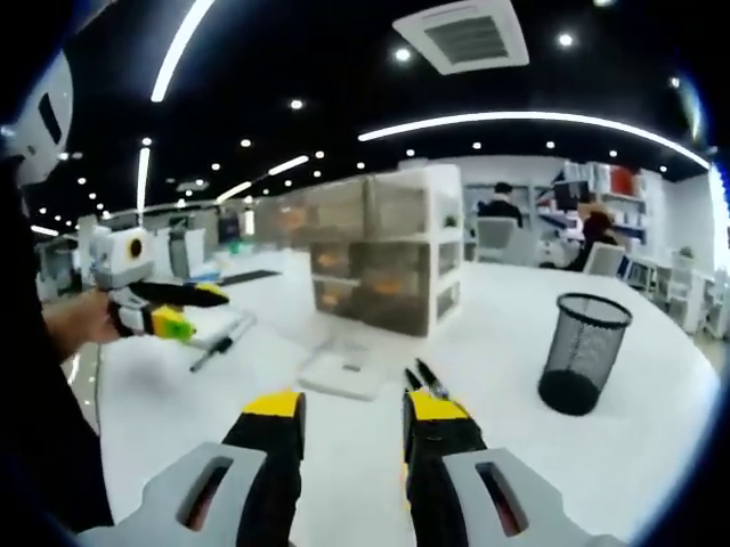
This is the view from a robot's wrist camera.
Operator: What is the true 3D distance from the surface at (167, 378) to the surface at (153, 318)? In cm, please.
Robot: 11.6
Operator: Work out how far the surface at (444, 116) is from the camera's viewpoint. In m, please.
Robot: 2.867
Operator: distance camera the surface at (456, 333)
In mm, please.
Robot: 339
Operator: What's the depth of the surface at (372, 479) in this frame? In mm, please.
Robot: 124
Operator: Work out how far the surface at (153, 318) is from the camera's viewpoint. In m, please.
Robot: 0.165
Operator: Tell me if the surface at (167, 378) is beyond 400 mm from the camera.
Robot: No
